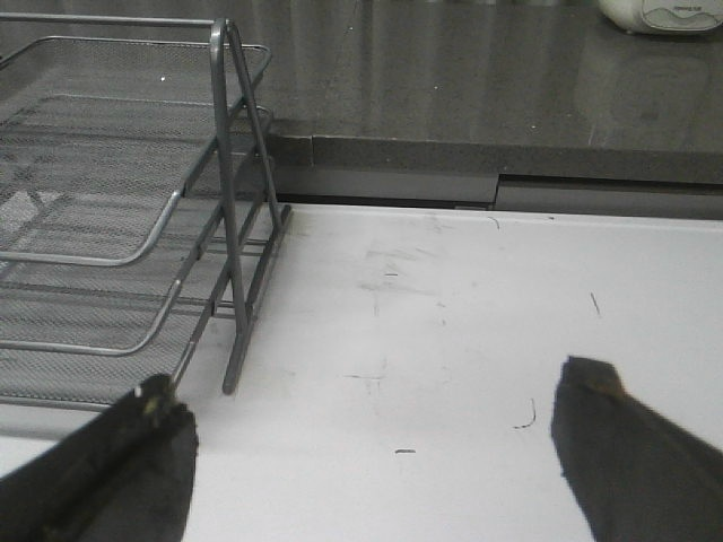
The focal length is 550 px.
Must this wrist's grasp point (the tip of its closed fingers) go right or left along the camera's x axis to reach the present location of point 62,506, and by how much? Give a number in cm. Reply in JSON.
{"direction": "left", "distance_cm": 4.1}

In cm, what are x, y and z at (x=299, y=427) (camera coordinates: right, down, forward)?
(-4.6, 13.5, 44.6)

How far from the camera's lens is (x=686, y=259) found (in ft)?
2.028

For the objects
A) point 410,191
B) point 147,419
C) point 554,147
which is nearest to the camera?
point 147,419

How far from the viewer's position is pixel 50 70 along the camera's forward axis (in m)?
0.597

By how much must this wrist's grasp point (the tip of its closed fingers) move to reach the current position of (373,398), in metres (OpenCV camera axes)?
(0.010, 0.086, 0.352)

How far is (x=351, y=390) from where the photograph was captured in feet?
1.557

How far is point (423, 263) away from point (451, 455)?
9.16 inches

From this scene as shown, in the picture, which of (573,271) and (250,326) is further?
(573,271)

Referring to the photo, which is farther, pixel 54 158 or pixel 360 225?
pixel 360 225

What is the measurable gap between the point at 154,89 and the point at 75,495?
57.4 cm

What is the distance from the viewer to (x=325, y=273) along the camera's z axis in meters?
0.595

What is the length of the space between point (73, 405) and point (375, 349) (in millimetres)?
247

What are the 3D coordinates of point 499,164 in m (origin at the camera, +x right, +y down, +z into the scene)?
(0.163, -0.108, 0.642)

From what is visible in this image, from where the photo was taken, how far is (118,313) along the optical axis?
541 millimetres

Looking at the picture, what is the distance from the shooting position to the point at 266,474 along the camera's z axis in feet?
1.356

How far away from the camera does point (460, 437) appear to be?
43.9cm

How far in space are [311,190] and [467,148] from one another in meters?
0.196

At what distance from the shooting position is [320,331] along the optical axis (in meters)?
0.529

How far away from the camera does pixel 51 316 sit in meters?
0.537

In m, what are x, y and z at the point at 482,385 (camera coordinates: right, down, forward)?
(0.107, 0.110, 0.479)

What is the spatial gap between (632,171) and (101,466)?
2.178 ft

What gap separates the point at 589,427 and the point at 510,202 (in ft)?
2.008

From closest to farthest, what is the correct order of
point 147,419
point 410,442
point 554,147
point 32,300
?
point 147,419
point 410,442
point 32,300
point 554,147

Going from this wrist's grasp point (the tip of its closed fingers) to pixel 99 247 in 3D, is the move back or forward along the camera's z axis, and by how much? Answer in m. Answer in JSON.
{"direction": "forward", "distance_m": 0.253}

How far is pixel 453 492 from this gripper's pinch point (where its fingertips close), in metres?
0.325

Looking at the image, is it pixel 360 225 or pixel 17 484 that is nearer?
pixel 17 484
